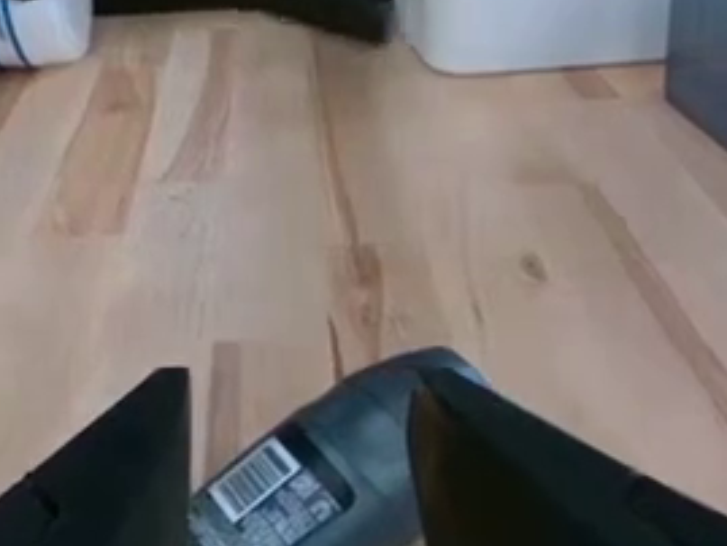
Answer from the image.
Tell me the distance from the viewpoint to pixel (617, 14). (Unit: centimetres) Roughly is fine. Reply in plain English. From the lens, pixel (617, 14) is about 54 centimetres away.
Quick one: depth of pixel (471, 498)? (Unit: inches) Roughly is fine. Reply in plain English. Pixel (471, 498) sits 3 inches from the camera.
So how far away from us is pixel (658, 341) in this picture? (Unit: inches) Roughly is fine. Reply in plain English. Pixel (658, 341) appears at a camera distance of 13 inches.
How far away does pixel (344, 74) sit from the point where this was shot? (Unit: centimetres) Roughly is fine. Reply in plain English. The camera is separated from pixel (344, 74) by 55 centimetres.
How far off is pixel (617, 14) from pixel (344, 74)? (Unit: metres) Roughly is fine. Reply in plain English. The real-world distance between pixel (344, 74) and pixel (617, 14) is approximately 0.16 metres.
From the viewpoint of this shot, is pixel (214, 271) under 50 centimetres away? yes
